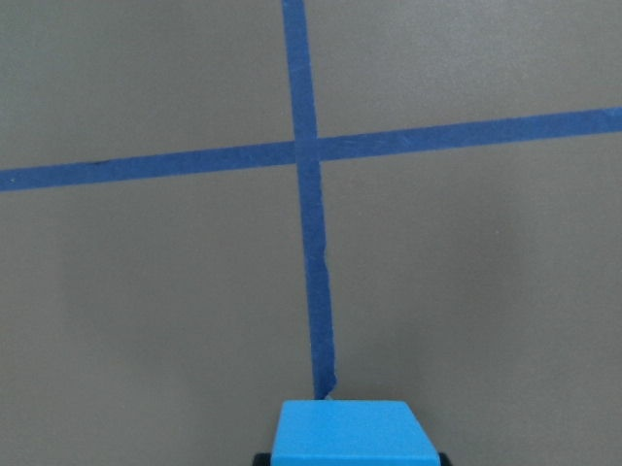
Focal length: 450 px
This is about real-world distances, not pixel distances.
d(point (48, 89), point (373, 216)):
6.3 inches
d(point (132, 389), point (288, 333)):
2.9 inches
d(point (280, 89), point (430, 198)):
3.1 inches
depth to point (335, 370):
7.4 inches
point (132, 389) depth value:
7.7 inches
